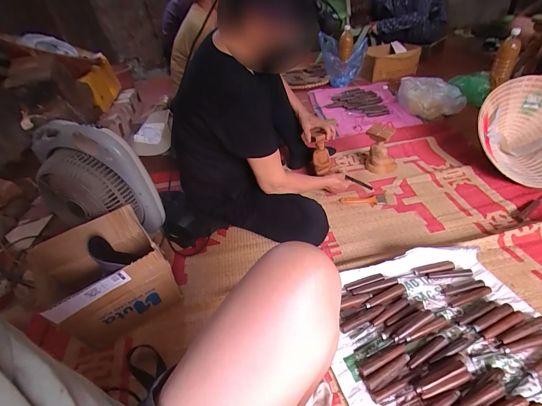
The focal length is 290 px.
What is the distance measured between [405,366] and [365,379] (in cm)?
8.9

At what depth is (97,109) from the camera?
1396mm

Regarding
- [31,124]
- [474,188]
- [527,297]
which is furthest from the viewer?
[31,124]

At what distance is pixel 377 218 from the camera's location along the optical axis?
0.943 m

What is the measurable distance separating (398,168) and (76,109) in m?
1.363

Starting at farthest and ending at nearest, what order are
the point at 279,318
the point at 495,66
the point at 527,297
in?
the point at 495,66 → the point at 527,297 → the point at 279,318

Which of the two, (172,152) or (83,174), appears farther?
(172,152)

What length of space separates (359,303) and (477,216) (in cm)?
50.8

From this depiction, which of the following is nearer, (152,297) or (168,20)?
(152,297)

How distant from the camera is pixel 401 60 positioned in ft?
6.207

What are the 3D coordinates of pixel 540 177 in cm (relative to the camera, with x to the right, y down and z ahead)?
(96.2, -9.2, 101.8)

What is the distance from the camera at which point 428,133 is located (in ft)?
4.372

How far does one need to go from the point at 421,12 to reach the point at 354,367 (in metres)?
2.211

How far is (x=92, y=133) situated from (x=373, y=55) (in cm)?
180.5

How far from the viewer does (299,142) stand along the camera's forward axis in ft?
3.863

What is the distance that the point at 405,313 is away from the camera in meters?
0.666

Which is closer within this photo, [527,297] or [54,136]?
[527,297]

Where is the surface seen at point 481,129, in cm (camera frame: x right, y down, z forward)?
(76.4, -26.7, 103.8)

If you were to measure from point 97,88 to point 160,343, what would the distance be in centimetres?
132.0

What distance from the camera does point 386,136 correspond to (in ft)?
3.311

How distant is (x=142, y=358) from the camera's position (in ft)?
2.099

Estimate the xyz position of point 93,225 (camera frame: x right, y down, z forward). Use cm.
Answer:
(-42.8, 5.3, 69.0)

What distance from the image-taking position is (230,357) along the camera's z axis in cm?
31.5
